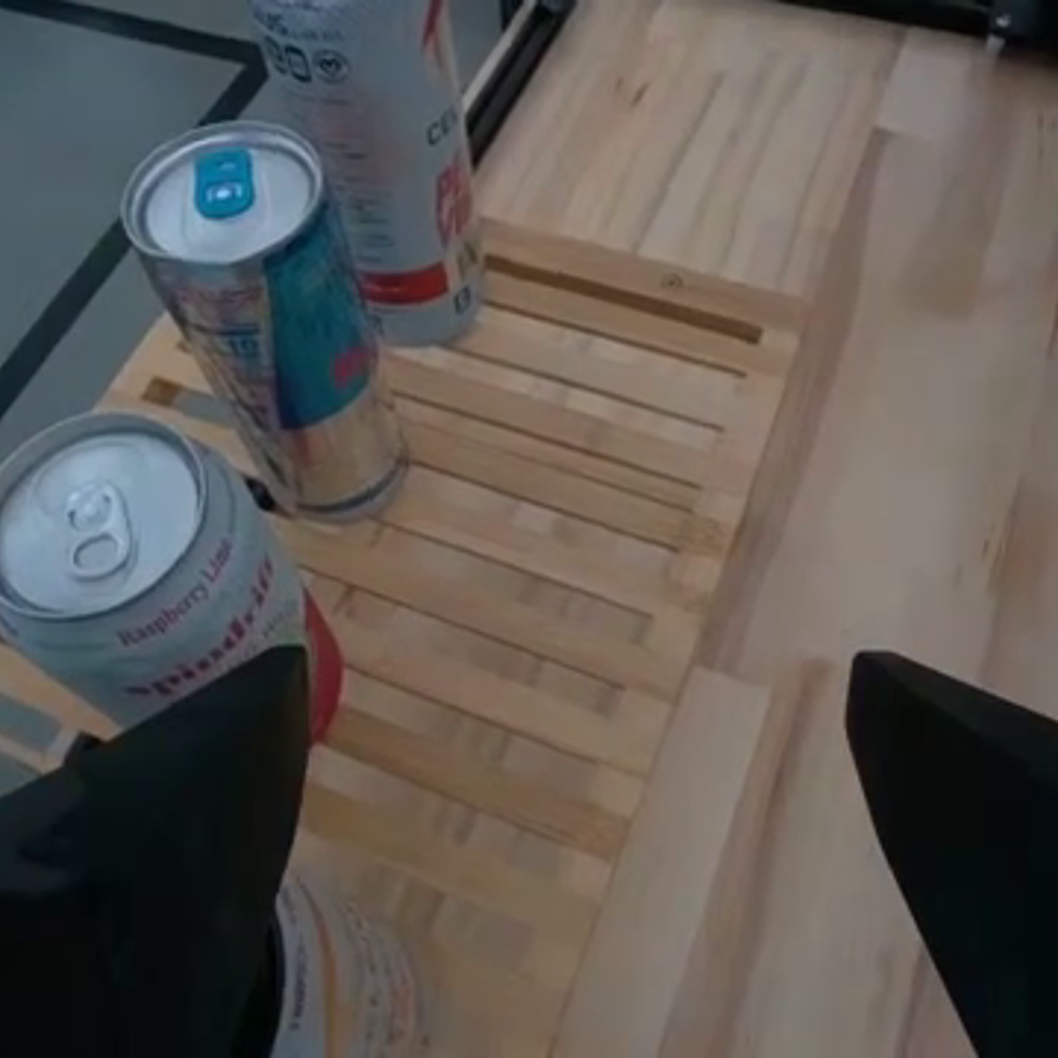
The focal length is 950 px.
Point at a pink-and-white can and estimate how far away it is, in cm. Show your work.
Position in the image: (145, 592)
Endpoints: (41, 667), (268, 531)
Apparent size = √((268 − 41)² + (667 − 531)²) = 265 px
Actual size ≈ 5.7 cm
Depth = focal length × actual size / apparent size = 950 × 5.7 / 265 = 20.4 cm
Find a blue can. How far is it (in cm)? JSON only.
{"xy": [280, 307], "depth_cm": 24.1}
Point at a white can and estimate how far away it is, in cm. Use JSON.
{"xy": [380, 133], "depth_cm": 27.8}
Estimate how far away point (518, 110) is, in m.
0.682
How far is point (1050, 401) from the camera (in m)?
0.542
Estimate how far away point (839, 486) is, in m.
0.524
